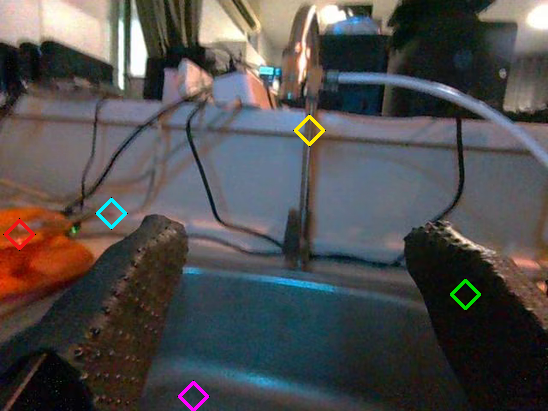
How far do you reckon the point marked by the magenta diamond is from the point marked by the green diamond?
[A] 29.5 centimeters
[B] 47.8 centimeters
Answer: [B] 47.8 centimeters
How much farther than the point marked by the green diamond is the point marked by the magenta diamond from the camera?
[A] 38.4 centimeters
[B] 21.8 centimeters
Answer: [A] 38.4 centimeters
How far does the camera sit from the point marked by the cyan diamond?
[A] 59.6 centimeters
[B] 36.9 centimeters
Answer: [A] 59.6 centimeters
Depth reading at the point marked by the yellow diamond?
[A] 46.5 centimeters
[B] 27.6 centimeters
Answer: [A] 46.5 centimeters
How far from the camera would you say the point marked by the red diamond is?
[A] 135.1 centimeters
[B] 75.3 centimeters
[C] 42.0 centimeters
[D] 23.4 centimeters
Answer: [C] 42.0 centimeters
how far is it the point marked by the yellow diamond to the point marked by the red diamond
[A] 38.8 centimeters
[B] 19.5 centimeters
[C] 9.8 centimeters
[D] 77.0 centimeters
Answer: [A] 38.8 centimeters
